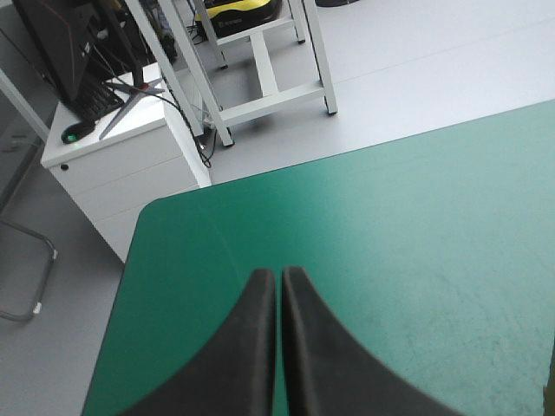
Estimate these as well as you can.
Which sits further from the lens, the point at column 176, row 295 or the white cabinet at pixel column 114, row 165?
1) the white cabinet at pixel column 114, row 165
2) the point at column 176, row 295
1
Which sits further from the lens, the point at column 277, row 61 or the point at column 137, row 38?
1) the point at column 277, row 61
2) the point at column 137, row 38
1
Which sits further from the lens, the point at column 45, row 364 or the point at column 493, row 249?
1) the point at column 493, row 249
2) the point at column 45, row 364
2
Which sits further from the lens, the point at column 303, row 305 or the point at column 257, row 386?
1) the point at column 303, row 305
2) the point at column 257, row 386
1
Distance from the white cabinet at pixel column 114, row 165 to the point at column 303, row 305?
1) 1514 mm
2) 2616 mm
1
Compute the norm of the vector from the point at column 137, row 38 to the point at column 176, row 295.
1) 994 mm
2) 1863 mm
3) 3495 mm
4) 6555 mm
2
